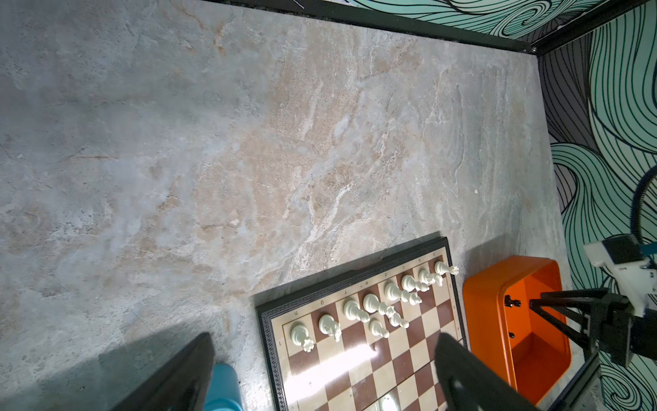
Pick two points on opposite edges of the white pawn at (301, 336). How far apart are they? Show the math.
Physical span ≈ 2.8 cm
Opposite edges: (293, 328), (313, 348)
Span in pixels = √((313 - 293)² + (348 - 328)²) = 28 px
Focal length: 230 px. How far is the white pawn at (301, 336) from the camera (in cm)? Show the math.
Depth = focal length · physical span / span in pixels = 230 · 2.8 / 28 = 23.0 cm
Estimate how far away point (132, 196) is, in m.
0.201
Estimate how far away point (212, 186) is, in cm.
22.9
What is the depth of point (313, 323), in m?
0.250
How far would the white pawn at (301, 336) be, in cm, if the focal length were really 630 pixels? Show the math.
Depth = focal length · physical span / span in pixels = 630 · 2.8 / 28 = 63.0 cm
